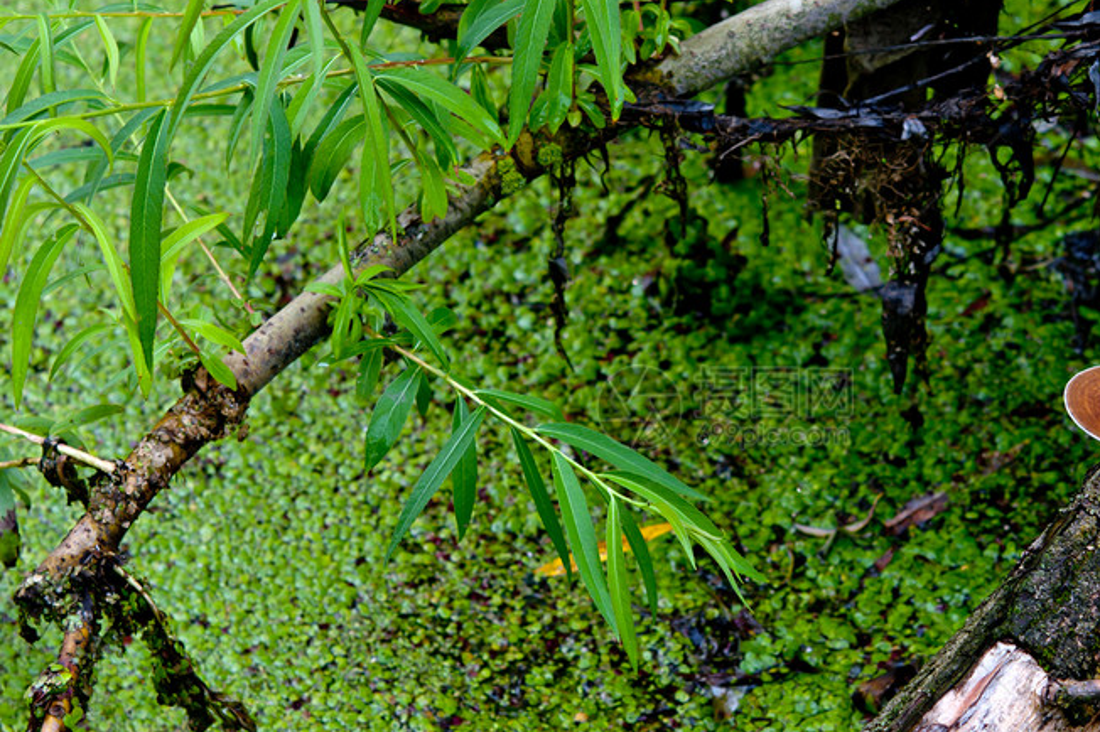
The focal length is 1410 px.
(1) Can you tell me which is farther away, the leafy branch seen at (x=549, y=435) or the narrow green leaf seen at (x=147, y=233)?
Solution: The leafy branch sits farther back.
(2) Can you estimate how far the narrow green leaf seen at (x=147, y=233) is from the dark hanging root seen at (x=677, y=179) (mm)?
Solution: Best guess: 380 millimeters.
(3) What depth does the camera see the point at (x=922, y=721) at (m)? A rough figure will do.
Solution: Roughly 0.62 meters.
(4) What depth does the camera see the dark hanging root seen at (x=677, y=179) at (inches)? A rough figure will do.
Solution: Somewhere near 34 inches.
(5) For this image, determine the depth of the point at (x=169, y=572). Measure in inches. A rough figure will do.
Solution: That's 37 inches.
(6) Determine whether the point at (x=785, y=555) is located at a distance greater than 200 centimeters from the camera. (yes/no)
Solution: no
